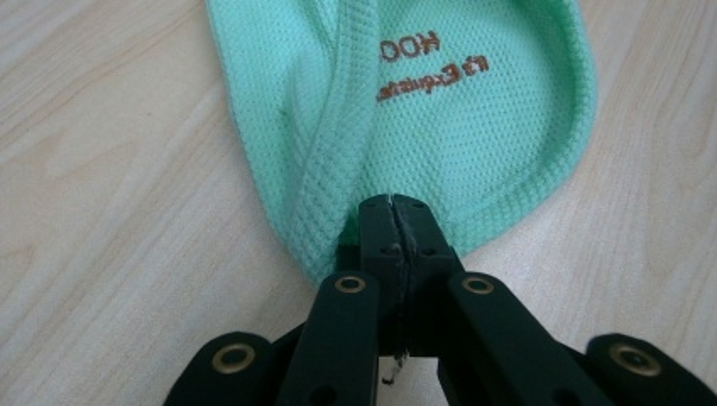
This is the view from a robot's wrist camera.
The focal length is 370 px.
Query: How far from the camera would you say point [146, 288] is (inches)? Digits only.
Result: 4.2
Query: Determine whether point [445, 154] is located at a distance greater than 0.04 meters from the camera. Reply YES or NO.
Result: YES
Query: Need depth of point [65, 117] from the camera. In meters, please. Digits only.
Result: 0.121
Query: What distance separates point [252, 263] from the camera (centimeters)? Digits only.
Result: 11.1
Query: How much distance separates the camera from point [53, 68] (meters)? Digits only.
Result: 0.127
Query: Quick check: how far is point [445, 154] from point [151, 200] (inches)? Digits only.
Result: 3.6
